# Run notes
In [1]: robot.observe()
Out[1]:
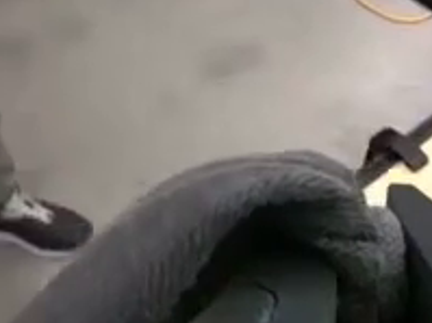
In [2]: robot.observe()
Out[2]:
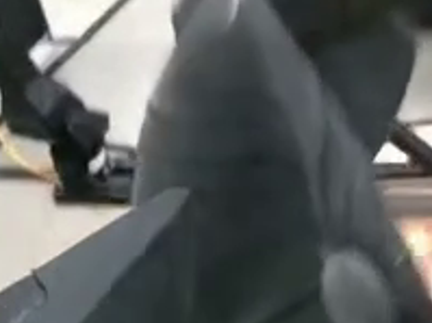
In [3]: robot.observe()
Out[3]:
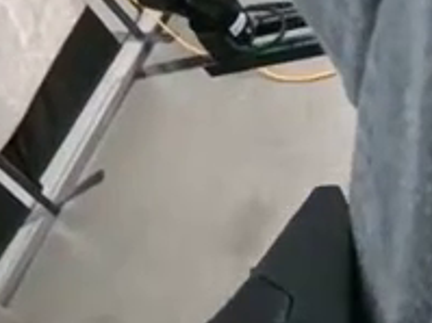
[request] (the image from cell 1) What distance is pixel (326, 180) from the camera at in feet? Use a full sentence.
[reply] Pixel (326, 180) lies at roughly 0.3 ft from the camera.
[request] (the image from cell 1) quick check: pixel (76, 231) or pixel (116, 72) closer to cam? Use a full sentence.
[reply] Between pixel (76, 231) and pixel (116, 72), the one more in the foreground is pixel (76, 231).
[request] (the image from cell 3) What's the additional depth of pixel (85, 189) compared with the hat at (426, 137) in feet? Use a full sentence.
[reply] The difference in camera distance, pixel (85, 189) minus the hat at (426, 137), is 7.8 ft.
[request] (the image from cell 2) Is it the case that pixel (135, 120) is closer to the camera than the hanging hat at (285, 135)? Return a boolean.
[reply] False
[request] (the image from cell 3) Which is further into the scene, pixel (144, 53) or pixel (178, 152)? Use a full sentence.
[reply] When pixel (144, 53) and pixel (178, 152) are compared by camera distance, the farther is pixel (144, 53).
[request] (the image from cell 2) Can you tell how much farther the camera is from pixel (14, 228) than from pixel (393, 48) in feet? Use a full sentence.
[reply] The depth gap between pixel (393, 48) and the farther pixel (14, 228) is 7.2 ft.
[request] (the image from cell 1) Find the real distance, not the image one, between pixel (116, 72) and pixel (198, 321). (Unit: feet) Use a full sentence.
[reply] Measured in 3D, the distance from pixel (116, 72) to pixel (198, 321) is 6.4 ft.
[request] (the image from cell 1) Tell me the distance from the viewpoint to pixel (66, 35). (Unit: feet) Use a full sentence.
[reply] The scene depth at pixel (66, 35) is 6.7 ft.
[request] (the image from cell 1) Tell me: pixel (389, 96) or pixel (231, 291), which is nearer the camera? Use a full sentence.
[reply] Between pixel (389, 96) and pixel (231, 291), the lens is nearest to pixel (231, 291).
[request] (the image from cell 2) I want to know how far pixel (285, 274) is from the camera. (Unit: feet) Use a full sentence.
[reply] Along the camera's viewing axis, pixel (285, 274) is 0.4 ft out.
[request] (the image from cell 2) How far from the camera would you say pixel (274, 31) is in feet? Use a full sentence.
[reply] Looking through the camera, pixel (274, 31) is about 0.4 ft away.
